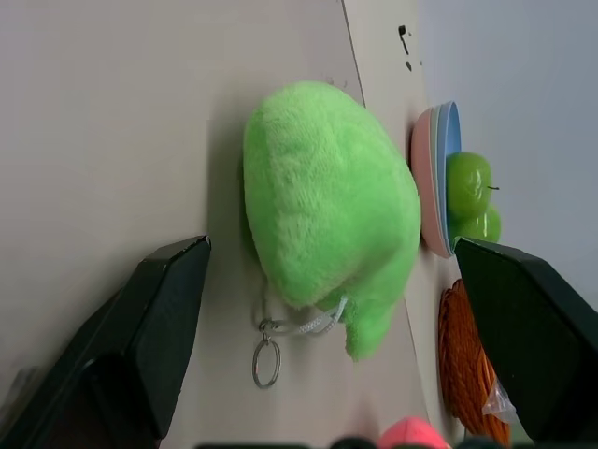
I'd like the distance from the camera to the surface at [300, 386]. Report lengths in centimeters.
14.7 cm

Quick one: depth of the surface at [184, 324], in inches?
3.1 in

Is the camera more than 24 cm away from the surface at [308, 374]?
Nope

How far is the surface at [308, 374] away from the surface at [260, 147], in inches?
4.0 in

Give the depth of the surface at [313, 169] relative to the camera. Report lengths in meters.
0.096 m

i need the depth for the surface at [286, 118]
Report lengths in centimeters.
10.0 cm

